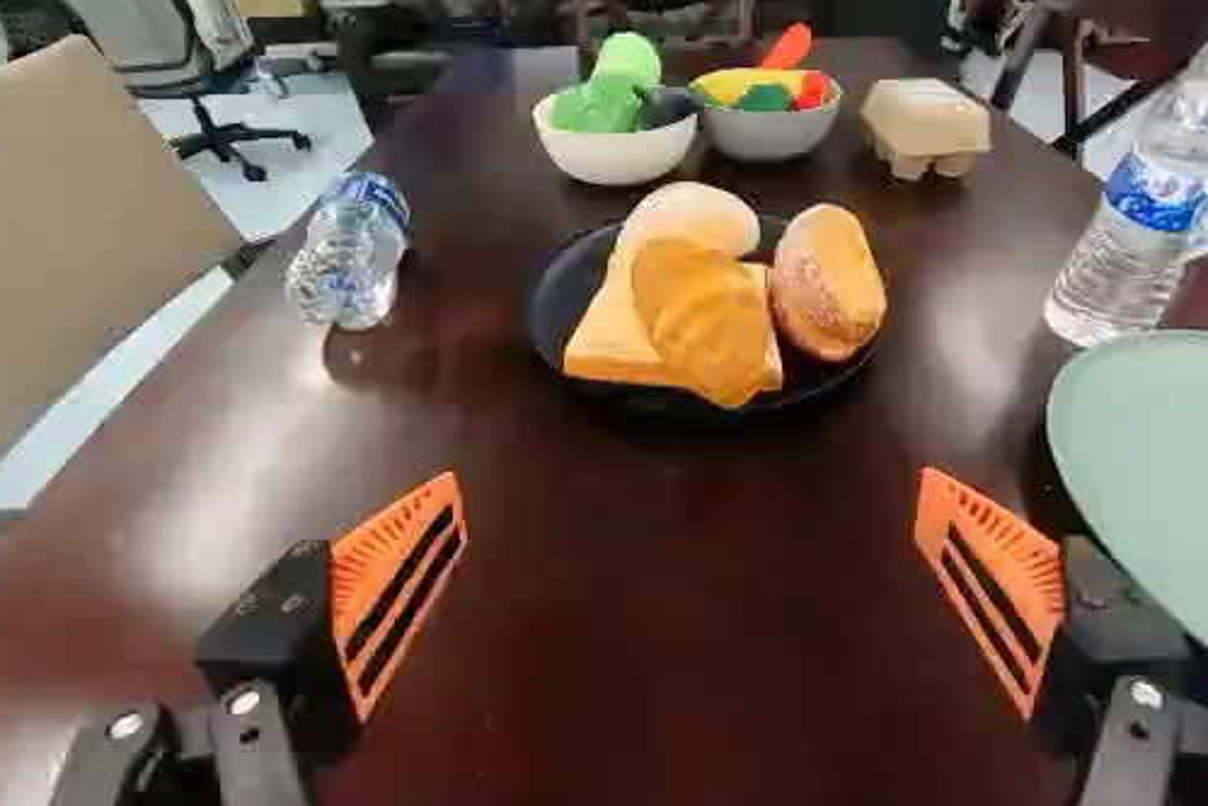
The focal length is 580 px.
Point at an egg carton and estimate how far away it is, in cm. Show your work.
Location: (925, 124)
Endpoints: (867, 129), (988, 129)
Apparent size = 988 - 867 = 121 px
Physical size ≈ 11.6 cm
Distance = focal length × physical size / apparent size = 580 × 11.6 / 121 = 55.6 cm
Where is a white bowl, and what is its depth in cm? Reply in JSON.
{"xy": [613, 153], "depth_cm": 53.6}
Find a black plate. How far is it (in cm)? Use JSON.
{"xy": [565, 381], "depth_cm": 35.0}
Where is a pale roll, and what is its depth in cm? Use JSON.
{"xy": [691, 214], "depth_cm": 42.5}
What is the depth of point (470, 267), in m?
0.460
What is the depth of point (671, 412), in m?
0.324
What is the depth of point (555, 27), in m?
2.492
